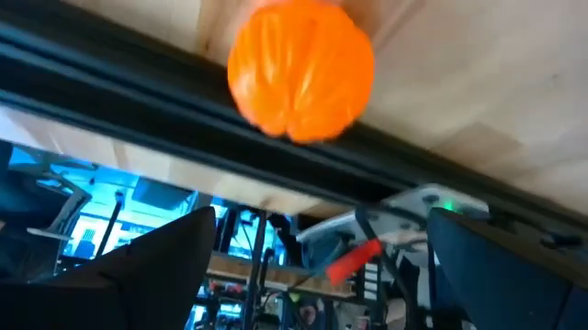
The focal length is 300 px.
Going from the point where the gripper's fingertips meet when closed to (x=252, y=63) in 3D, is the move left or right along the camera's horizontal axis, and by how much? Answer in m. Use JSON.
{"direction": "left", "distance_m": 0.024}

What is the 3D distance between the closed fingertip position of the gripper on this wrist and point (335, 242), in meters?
0.191

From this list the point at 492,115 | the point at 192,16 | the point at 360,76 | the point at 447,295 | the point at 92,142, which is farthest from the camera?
the point at 92,142

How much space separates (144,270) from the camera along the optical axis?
64 mm

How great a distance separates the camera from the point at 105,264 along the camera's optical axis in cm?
6.4

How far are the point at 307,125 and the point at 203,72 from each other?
0.198ft

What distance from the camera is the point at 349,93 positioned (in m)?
0.096

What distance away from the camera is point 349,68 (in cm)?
9.3

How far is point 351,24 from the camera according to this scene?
96mm

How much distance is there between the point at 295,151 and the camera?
0.532 ft

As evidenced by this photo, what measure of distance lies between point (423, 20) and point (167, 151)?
149 millimetres

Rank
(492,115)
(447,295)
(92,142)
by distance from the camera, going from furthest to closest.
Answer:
1. (92,142)
2. (447,295)
3. (492,115)

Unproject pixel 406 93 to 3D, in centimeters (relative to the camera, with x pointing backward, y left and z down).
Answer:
(-14.2, -5.3, -3.6)

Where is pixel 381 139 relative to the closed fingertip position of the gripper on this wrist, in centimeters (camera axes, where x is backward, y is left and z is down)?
(-5.7, -3.8, -3.5)

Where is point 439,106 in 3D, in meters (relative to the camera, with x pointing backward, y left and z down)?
(-0.147, -0.071, -0.031)

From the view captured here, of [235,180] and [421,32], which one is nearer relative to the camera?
[421,32]

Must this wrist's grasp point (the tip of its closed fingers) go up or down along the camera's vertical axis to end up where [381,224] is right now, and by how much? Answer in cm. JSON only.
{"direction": "down", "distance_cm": 2.5}

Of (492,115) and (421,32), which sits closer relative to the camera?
(421,32)

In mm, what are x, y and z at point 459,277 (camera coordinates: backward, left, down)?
(-89, -49, 33)

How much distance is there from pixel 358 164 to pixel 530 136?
91mm

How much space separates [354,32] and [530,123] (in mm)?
114

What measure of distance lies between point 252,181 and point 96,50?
0.527ft

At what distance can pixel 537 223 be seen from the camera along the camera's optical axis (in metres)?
0.204

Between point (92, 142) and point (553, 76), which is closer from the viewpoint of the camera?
point (553, 76)

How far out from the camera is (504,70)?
0.399 ft

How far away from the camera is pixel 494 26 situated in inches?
4.17

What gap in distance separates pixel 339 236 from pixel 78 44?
0.242 m
